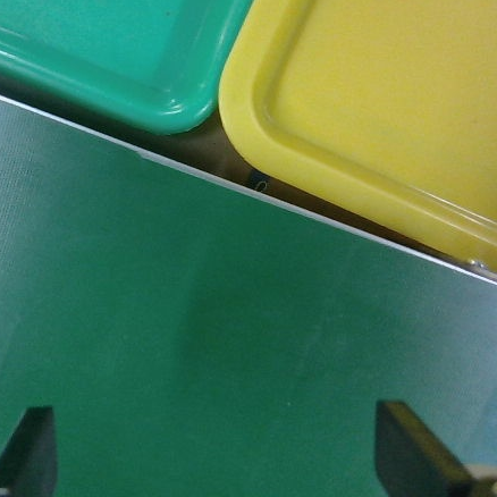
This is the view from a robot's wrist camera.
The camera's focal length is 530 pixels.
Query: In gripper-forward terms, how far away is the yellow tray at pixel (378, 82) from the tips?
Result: 4.3 in
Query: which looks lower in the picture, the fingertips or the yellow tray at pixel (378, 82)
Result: the fingertips
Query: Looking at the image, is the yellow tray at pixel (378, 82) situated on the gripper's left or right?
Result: right
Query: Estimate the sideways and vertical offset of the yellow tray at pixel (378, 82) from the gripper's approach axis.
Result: 3.4 in to the right, 4.5 in up
